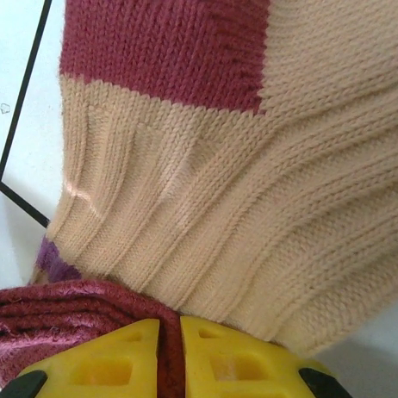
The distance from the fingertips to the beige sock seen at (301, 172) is 5.6 centimetres.
